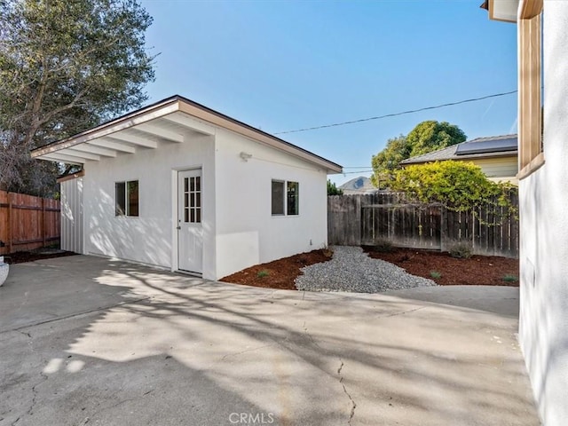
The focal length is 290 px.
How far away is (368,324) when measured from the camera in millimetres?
3566

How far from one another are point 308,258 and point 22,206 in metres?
9.28

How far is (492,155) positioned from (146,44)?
13.3 m

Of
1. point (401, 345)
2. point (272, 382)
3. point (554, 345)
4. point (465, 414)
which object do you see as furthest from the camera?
point (401, 345)

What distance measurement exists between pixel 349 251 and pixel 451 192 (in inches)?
130

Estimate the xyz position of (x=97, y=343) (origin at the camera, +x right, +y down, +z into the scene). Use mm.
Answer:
(-1980, 1378, 3084)

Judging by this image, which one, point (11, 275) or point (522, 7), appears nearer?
point (522, 7)

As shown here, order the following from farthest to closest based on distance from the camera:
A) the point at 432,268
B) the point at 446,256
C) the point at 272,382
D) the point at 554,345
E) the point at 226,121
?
the point at 446,256 > the point at 432,268 > the point at 226,121 > the point at 272,382 > the point at 554,345

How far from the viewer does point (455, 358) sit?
2717 mm

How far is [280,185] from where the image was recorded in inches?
305

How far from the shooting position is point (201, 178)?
19.3 ft

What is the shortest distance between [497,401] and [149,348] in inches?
119

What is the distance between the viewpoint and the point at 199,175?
6199mm

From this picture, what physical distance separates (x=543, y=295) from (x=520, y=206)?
1491mm

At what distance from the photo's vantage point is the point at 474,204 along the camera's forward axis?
25.8ft

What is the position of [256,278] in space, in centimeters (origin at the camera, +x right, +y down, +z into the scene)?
(-57, 133, 595)

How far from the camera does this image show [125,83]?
35.5 feet

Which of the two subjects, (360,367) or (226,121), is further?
(226,121)

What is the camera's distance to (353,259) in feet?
25.5

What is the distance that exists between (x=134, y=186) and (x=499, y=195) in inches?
375

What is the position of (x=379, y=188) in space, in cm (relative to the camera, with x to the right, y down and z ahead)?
(337, -86, 1028)

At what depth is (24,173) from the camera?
11.1m

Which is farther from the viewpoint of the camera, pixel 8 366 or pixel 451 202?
pixel 451 202
